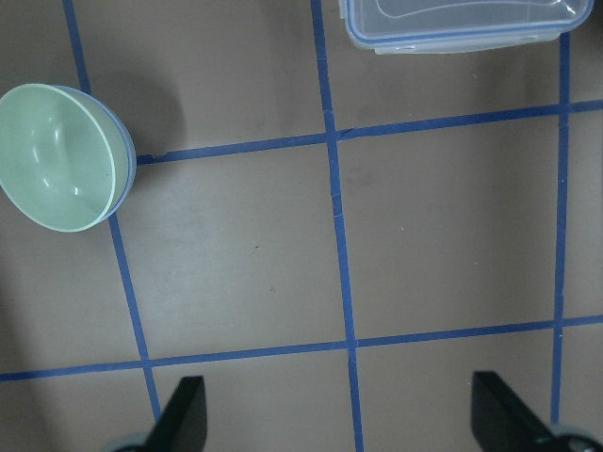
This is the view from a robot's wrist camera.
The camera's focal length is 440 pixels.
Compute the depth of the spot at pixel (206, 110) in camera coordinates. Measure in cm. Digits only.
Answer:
45.3
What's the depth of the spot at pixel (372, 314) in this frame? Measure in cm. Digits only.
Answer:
50.3
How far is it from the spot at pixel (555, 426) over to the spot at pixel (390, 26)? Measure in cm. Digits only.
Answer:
50.3
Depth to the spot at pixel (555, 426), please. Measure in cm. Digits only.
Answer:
53.4
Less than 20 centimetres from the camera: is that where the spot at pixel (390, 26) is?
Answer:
No
